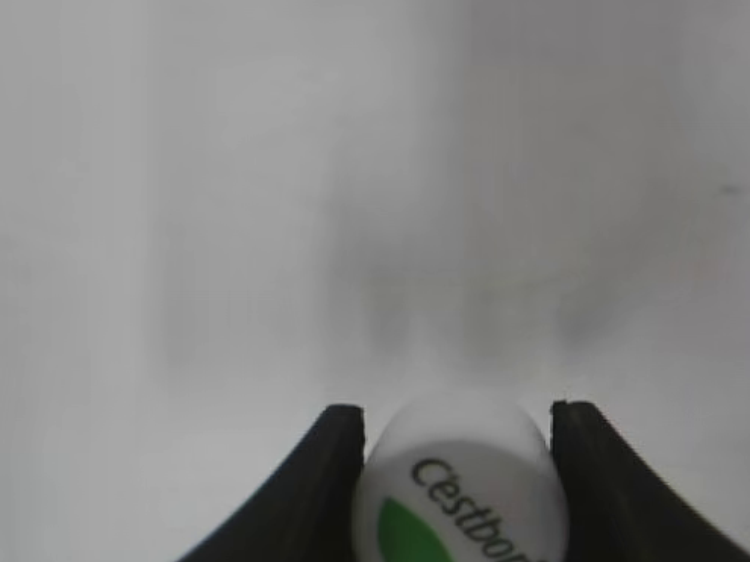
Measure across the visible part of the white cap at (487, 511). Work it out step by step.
Real span ≈ 2.8 cm
Edge pixels: (353, 511), (565, 511)
Span in the image = 565 - 353 = 212 px
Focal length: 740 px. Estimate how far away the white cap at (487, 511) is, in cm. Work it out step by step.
Distance from the camera = focal length * real span / span in the image = 740 * 2.8 / 212 = 9.8 cm
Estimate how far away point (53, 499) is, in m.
0.134
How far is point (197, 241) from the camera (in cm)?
12.3
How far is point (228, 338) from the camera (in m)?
0.126
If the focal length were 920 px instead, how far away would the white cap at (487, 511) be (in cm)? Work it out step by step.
Distance from the camera = focal length * real span / span in the image = 920 * 2.8 / 212 = 12.2 cm
